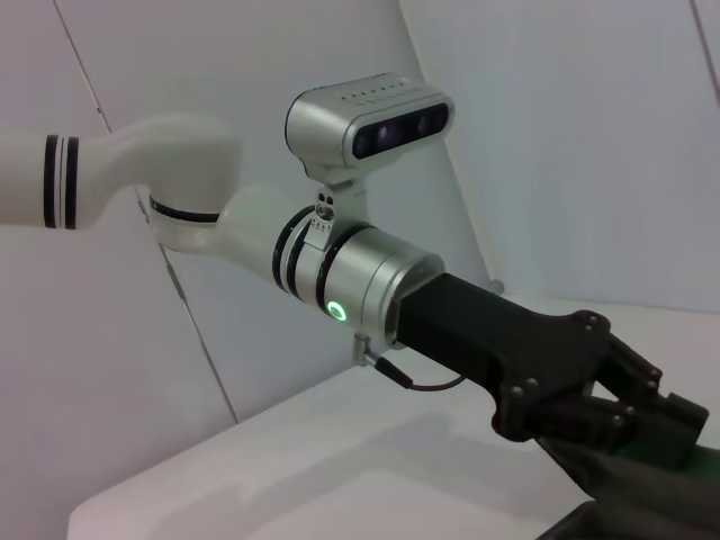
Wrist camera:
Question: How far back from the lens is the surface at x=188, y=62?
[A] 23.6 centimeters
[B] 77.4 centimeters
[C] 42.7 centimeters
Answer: B

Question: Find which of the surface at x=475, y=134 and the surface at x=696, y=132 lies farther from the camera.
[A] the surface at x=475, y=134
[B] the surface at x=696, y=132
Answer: A

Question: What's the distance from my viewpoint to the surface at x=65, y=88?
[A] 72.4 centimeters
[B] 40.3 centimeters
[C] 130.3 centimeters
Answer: A

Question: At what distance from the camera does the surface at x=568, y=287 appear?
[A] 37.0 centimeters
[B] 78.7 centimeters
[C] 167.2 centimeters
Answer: B

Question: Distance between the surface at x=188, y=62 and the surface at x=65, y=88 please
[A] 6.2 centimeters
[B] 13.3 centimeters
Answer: B

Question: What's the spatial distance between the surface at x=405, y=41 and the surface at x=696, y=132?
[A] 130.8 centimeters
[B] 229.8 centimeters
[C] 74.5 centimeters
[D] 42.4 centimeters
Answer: D

